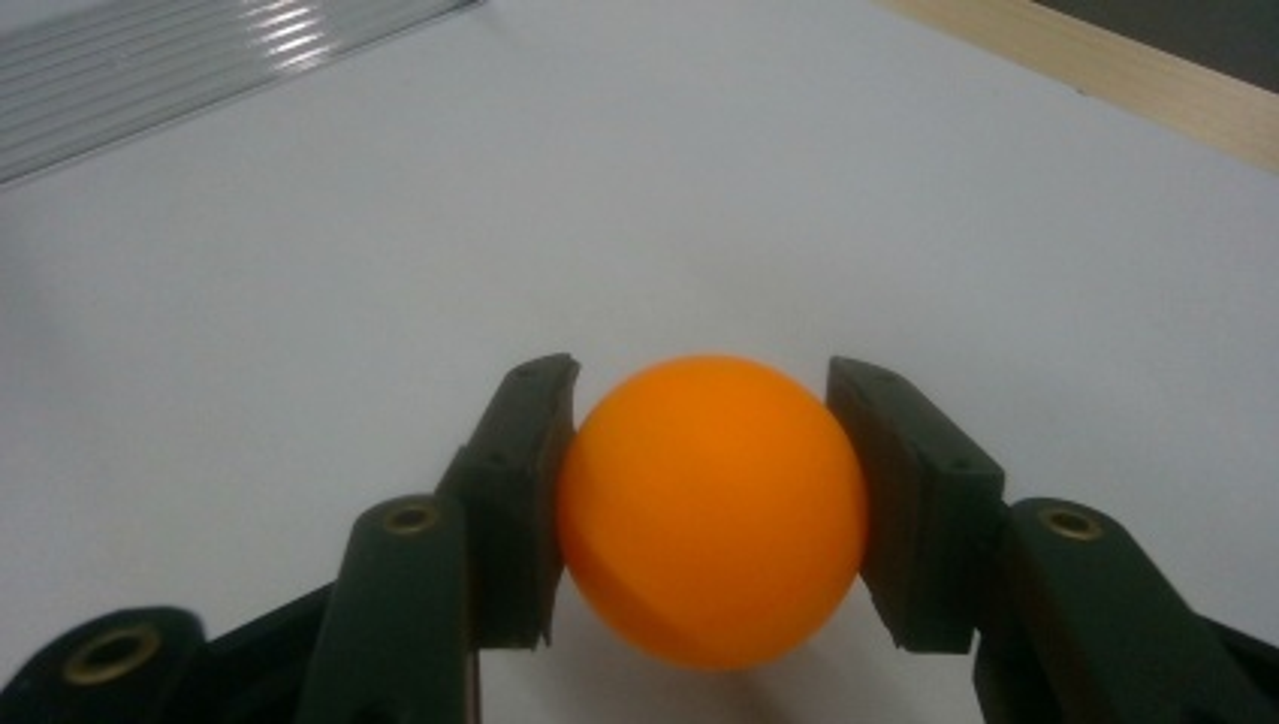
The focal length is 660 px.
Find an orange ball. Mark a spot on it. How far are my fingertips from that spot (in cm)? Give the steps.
Where the fingertips would meet: at (690, 400), depth ≈ 11.2 cm
Orange ball: at (713, 487), depth ≈ 6.3 cm
Forward = object depth − fingertip depth = 6.3 − 11.2 = -4.9 cm
Right of the fingertips ≈ -0.2 cm
Down from the fingertips ≈ 0.6 cm
Total distance = √(forward² + right² + down²) = √((-4.9)² + (-0.2)² + 0.6²) = 4.9 cm
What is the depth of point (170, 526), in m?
0.13
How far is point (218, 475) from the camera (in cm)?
13.9
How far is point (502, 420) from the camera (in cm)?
8.0
